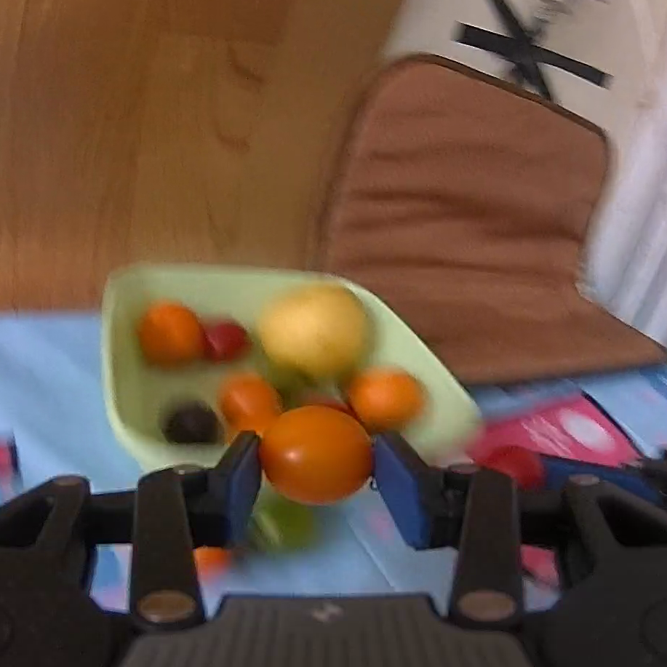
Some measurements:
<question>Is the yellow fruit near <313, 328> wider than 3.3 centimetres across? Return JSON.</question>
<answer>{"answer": true}</answer>
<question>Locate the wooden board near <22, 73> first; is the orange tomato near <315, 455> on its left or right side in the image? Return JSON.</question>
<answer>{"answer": "right"}</answer>
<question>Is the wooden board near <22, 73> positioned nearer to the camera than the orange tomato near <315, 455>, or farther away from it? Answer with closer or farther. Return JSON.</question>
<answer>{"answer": "farther"}</answer>
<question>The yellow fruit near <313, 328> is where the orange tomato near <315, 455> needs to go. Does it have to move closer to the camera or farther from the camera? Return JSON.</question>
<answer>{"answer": "farther"}</answer>
